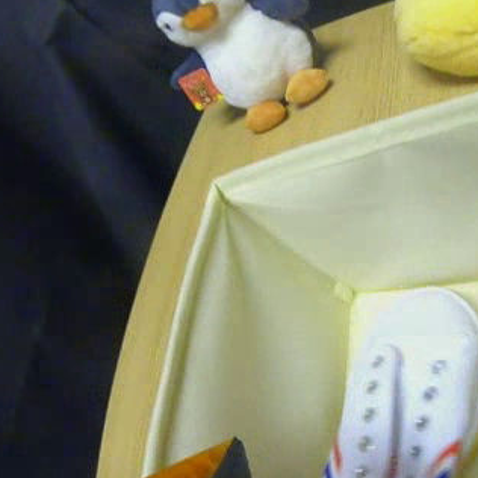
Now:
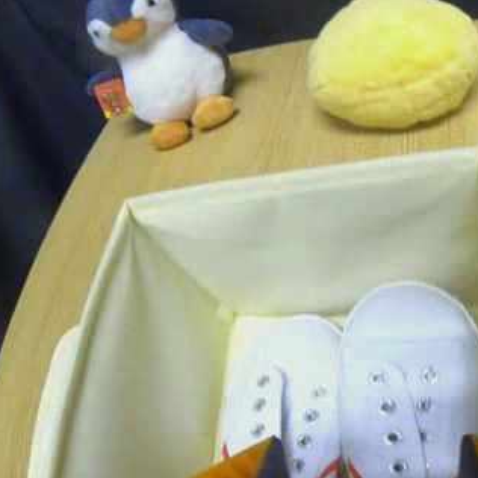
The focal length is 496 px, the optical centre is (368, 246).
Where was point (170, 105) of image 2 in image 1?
[259, 85]
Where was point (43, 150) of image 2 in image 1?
[145, 157]
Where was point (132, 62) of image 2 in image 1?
[211, 49]
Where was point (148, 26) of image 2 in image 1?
[219, 10]
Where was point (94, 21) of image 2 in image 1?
[162, 15]
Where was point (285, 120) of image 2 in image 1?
[383, 82]
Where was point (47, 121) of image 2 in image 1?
[144, 128]
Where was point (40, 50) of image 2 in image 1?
[119, 59]
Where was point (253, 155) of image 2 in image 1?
[355, 121]
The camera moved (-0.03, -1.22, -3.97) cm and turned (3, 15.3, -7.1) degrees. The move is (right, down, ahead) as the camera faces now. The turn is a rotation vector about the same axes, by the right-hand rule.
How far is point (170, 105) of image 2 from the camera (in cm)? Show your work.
Match in image 1: (259, 85)
Lens distortion: too large to triangulate
Estimated depth ≈ 51.0 cm
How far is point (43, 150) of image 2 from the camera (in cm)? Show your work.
Match in image 1: (145, 157)
Lens distortion: too large to triangulate
Estimated depth ≈ 82.1 cm
